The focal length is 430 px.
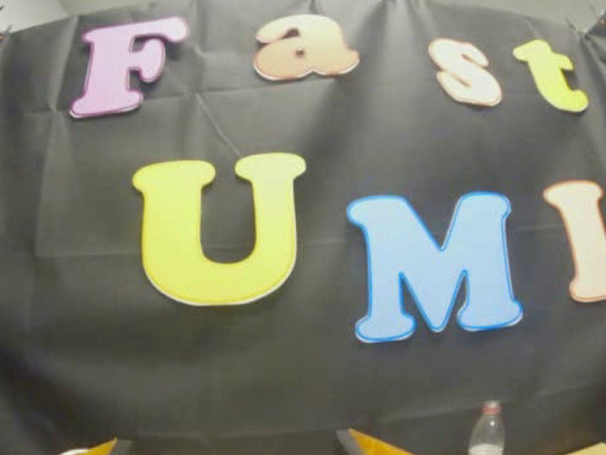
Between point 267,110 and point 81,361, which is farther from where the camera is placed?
point 267,110

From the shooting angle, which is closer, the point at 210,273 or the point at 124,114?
the point at 210,273

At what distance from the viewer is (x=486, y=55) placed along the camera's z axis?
104.1cm

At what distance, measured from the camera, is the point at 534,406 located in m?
0.710

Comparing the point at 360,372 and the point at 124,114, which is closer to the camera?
the point at 360,372

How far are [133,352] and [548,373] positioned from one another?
2.824ft

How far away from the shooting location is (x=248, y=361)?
0.725 m

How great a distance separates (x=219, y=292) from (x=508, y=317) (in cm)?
59.6

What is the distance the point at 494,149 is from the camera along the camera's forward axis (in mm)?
915

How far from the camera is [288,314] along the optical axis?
756mm

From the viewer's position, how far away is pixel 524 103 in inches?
38.63

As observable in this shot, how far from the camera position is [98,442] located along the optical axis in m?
0.645

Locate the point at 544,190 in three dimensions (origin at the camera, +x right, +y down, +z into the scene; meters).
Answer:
(0.590, -0.110, 0.888)

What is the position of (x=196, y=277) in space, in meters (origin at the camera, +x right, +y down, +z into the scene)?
(-0.199, 0.105, 0.754)

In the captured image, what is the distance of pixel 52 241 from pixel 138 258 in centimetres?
20.2

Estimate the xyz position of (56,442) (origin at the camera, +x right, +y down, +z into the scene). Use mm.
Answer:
(-483, 498, 630)

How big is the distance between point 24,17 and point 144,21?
1446 millimetres

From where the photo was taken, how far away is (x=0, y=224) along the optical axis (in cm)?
73.7

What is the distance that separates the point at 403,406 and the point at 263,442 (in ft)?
0.910

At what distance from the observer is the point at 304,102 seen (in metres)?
0.918

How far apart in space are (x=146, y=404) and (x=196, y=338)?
18.0cm
